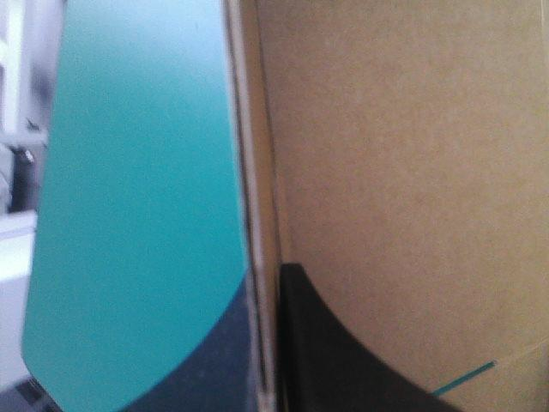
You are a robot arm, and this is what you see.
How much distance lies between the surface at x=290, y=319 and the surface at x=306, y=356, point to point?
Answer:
16 mm
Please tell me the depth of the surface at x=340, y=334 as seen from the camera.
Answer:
81 mm
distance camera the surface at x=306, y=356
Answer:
73 mm
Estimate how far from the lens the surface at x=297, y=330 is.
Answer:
83 mm
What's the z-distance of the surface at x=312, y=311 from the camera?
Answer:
90 mm
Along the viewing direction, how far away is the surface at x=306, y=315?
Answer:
88 mm
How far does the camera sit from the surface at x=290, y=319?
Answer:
89 mm
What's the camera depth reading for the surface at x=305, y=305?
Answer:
92 mm
